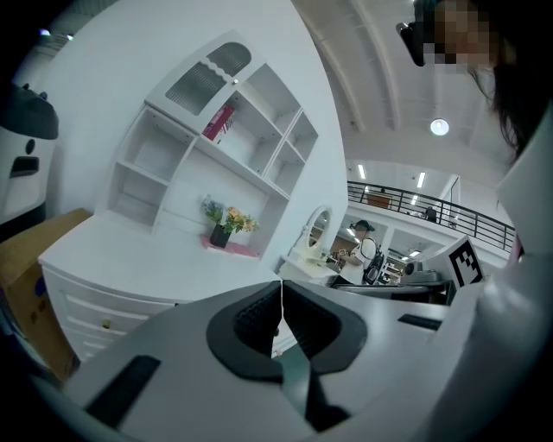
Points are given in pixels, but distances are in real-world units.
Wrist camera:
Euclidean the spot at pixel (x=227, y=185)–the spot at pixel (x=271, y=208) ... 38.9 centimetres
the spot at pixel (x=348, y=166)–the spot at pixel (x=219, y=119) distance ... 629.0 centimetres
true distance the spot at pixel (x=336, y=219) to the spot at pixel (x=275, y=234) ... 176.4 centimetres
the spot at pixel (x=219, y=119) range from camera ... 54.9 centimetres
closer to camera (the spot at pixel (x=227, y=185) vs the spot at pixel (x=246, y=211)) ... The spot at pixel (x=227, y=185)
range offset the spot at pixel (x=348, y=166) behind the spot at pixel (x=271, y=208) ... 432.8 centimetres
depth excess of the spot at pixel (x=336, y=219) over the spot at pixel (x=275, y=234) ... 136.8 centimetres
